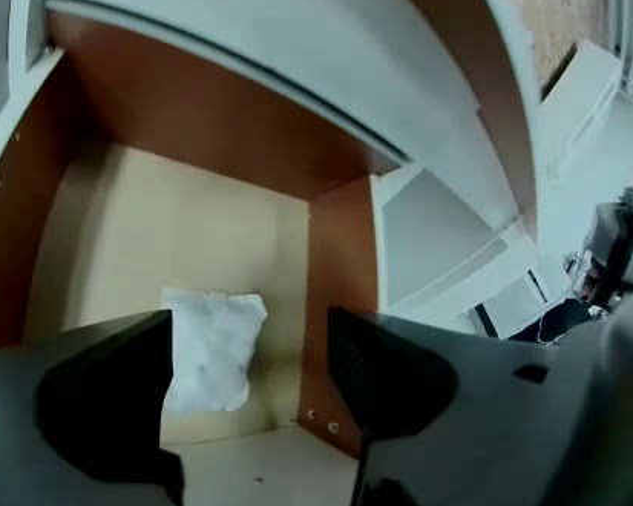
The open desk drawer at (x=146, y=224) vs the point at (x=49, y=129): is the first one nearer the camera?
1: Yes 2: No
2
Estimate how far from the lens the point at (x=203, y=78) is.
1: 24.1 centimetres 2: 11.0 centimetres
2
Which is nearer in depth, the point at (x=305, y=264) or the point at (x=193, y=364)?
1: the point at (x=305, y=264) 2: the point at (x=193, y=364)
2
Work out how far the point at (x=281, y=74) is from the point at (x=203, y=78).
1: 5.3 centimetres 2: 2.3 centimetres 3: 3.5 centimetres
1
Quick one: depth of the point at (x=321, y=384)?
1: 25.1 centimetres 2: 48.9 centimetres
1
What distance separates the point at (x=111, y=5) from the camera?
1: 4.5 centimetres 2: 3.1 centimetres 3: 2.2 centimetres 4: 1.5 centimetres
1
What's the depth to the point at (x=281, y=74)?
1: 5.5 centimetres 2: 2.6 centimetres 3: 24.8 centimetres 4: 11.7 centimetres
4
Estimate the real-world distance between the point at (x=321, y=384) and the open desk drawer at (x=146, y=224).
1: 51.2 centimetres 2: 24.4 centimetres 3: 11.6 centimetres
2
